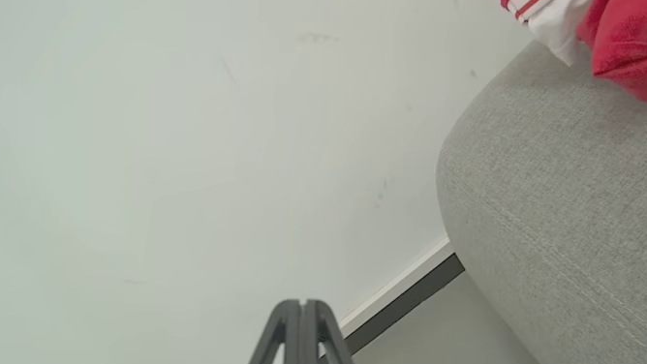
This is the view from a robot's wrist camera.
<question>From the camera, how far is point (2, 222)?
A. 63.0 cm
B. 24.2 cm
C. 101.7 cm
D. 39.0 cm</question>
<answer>A</answer>
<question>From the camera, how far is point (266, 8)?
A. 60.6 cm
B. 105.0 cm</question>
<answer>A</answer>
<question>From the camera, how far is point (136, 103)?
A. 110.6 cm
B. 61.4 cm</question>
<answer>B</answer>
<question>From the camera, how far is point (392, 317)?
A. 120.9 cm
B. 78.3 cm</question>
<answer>B</answer>
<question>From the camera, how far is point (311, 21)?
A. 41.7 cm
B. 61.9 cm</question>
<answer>B</answer>
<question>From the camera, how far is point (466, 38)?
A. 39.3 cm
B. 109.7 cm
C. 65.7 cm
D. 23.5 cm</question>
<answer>C</answer>
